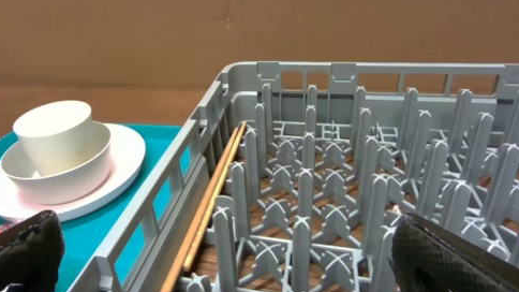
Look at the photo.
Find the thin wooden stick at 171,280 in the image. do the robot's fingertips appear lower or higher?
The robot's fingertips are higher in the image.
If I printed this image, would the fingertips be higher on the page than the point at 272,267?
Yes.
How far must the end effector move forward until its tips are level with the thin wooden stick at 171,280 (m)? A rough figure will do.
The thin wooden stick at 171,280: 0.11 m.
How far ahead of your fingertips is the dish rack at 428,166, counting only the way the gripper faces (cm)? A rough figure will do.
Roughly 17 cm ahead of the tips.
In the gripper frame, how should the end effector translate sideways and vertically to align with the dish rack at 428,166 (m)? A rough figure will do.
You'd move 0.17 m to the right and 0.10 m down.
